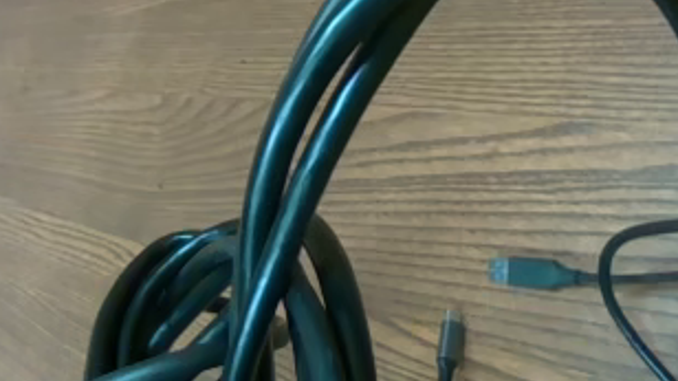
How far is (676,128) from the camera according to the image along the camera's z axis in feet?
1.05

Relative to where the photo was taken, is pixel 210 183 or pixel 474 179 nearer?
pixel 474 179

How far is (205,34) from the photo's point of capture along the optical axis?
1.944 ft

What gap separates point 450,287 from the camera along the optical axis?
37.1cm

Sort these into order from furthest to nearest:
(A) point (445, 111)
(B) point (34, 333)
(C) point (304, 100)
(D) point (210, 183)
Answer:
1. (B) point (34, 333)
2. (D) point (210, 183)
3. (A) point (445, 111)
4. (C) point (304, 100)

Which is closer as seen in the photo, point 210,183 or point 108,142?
point 210,183

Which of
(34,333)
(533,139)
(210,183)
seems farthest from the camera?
(34,333)

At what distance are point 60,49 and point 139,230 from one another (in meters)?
0.29

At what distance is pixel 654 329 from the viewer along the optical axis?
299mm

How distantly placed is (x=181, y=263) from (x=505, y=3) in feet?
1.06

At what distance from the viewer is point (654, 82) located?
335 mm

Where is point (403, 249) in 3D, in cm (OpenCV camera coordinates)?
(3.7, 3.4, 39.9)

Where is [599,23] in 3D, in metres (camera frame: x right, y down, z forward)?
(0.133, -0.085, 0.364)

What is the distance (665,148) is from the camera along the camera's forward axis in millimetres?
321

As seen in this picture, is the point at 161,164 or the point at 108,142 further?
the point at 108,142

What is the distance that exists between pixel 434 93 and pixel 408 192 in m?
0.06

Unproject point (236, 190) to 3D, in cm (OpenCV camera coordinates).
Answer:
(-7.1, 0.1, 50.8)

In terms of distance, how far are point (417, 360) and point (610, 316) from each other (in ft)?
0.34

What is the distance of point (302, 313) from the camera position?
0.09 m

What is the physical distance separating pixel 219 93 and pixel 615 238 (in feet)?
1.09

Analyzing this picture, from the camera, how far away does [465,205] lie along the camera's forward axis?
0.38m

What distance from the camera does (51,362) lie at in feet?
1.96

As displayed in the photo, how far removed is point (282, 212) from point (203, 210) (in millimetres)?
442
